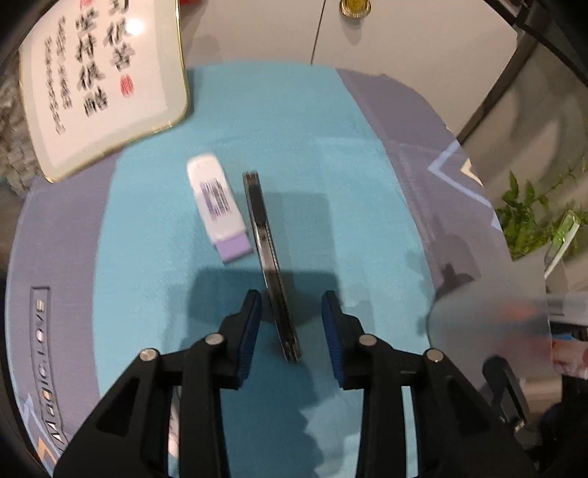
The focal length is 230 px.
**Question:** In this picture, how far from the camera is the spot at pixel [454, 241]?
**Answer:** Roughly 16.4 cm.

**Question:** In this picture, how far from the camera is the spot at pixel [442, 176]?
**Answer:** Roughly 19.5 cm.

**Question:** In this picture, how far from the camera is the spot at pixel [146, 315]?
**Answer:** Roughly 11.2 cm.

